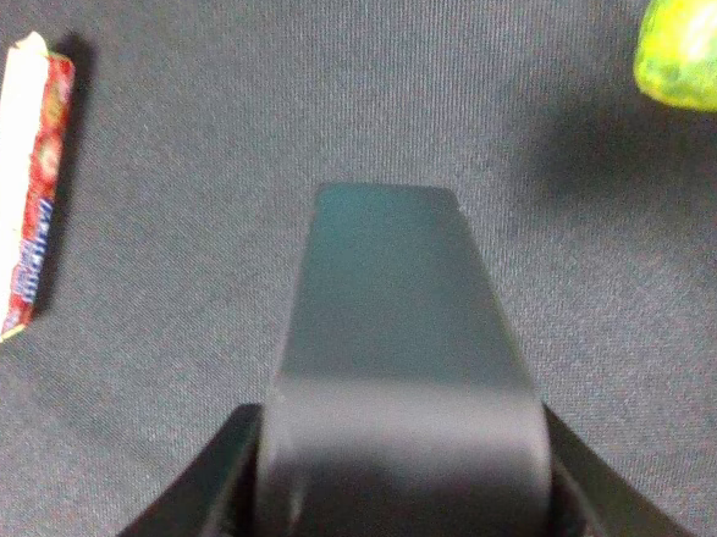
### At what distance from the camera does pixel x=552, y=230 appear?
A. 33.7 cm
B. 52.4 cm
A

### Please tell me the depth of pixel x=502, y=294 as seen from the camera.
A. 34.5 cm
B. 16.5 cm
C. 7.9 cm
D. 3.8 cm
A

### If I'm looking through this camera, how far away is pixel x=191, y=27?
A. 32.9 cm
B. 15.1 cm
A

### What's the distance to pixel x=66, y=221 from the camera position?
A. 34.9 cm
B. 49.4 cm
A

